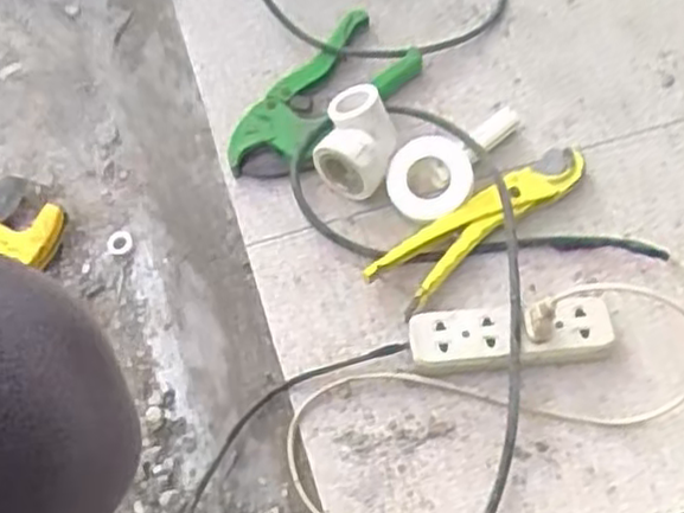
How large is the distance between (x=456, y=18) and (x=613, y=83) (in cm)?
14.8

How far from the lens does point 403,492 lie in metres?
0.581

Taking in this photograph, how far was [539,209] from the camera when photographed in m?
0.670

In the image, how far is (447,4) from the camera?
0.768m

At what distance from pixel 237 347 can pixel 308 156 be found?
0.550 feet

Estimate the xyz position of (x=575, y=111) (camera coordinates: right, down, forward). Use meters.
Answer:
(0.197, -0.122, 0.721)

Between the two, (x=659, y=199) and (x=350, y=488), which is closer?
(x=350, y=488)

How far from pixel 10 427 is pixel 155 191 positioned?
549 millimetres

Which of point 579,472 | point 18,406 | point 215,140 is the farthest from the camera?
point 215,140

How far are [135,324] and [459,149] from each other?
0.985 ft

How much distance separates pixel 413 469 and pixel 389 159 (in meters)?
0.239

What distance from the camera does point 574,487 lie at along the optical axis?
0.573 m

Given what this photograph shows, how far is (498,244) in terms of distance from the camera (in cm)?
65.4

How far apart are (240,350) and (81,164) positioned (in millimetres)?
244

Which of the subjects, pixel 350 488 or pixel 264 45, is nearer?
pixel 350 488

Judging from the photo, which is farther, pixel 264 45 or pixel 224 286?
pixel 264 45

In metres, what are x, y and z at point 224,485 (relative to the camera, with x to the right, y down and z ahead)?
(-0.085, 0.166, 0.618)

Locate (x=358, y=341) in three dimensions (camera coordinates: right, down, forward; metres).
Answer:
(0.012, 0.064, 0.636)

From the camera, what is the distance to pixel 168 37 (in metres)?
0.772

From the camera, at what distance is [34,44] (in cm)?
84.5

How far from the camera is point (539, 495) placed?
57.2 centimetres

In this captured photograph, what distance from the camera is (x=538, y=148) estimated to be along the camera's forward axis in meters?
0.699

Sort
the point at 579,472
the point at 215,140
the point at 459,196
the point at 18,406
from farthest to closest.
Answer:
the point at 215,140 → the point at 459,196 → the point at 579,472 → the point at 18,406
